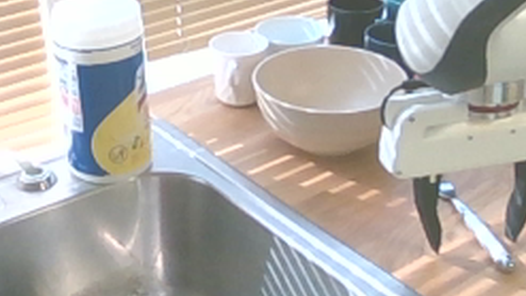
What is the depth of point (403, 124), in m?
0.792
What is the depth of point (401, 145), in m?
0.798
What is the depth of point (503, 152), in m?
0.817
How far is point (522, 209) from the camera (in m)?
0.852
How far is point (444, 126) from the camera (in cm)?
80.2
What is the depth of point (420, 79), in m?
0.676
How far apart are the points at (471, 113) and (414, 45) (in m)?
0.172
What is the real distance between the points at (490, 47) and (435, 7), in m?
0.050
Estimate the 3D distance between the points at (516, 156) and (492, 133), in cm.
3.9
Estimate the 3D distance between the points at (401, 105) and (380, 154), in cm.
5.8
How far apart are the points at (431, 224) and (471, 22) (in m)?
0.304
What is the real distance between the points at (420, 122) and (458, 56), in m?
0.173
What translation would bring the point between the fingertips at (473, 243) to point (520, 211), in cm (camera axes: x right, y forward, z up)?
4.0, -1.8, 3.6
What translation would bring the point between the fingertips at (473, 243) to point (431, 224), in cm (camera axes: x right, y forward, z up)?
-5.4, -2.9, 2.6
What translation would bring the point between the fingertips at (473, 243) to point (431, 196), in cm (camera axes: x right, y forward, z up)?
-5.7, -4.0, 5.5
